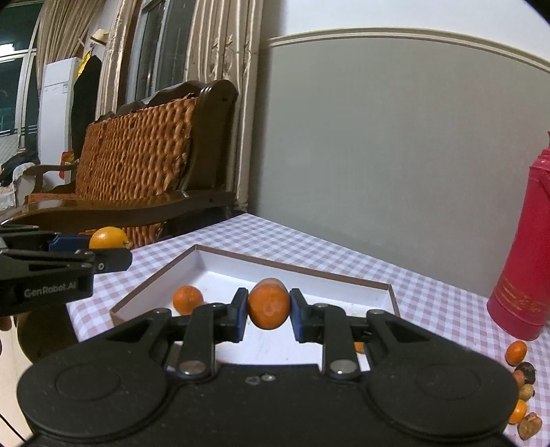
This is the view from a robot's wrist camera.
> Give the depth of the spot at column 233, row 247 relative to the camera. Answer in a sentence.
The depth is 53.8 cm.
> The spot at column 384, row 178 to the spot at column 258, row 348, how far? Answer in a sentence.
My estimate is 46.0 cm.
> How far is the spot at column 233, row 247 away from the spot at column 275, row 210? Answer in a sentence.
I'd say 26.5 cm.
> Camera-to-spot at column 384, row 178 range? Answer in a sentence.
It's roughly 53.9 cm from the lens.
> Would the spot at column 275, row 210 be more than 42 cm from the camera in this shot? Yes or no?
Yes.
> If I'm looking through this camera, how far away is the spot at column 373, row 261? Tell me briefly.
Close to 53.3 cm.
> Estimate the camera's range to the spot at column 258, row 348. Answer in a sentence.
Its depth is about 28.2 cm.
> What's the distance to the spot at column 258, row 83 from the camera position? Tell me briefly.
Approximately 69.6 cm.
